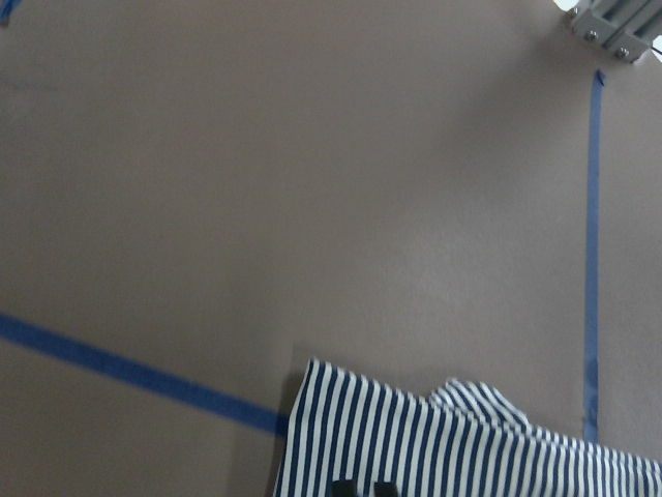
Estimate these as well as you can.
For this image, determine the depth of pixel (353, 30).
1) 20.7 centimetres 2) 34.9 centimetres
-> 2
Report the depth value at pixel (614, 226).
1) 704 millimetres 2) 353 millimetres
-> 2
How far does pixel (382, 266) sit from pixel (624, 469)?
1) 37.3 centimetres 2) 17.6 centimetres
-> 2
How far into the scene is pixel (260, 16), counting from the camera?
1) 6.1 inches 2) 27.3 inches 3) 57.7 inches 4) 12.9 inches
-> 4
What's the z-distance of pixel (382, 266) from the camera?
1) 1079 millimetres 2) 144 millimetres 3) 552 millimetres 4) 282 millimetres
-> 4
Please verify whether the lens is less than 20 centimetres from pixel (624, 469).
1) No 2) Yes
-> 1
